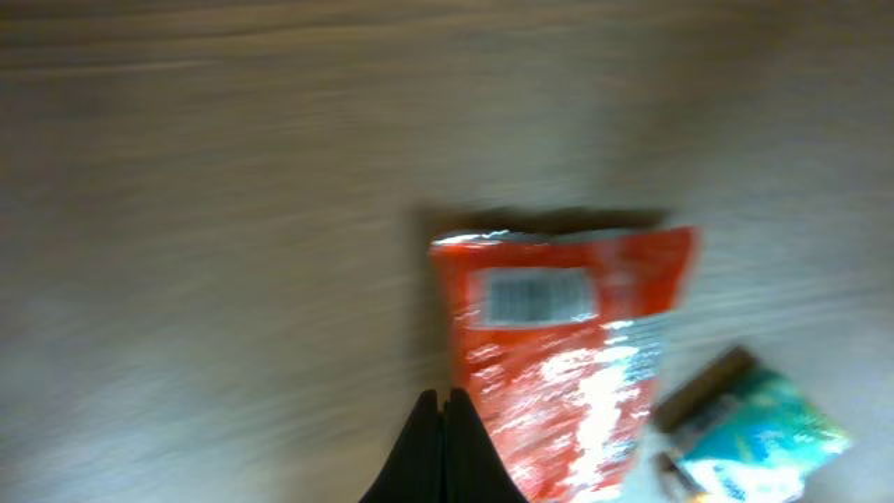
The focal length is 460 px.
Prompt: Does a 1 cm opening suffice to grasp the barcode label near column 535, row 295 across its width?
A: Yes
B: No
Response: B

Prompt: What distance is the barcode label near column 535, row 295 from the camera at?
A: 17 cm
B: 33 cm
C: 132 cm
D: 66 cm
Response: A

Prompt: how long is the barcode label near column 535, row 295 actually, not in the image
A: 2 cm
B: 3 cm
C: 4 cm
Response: C

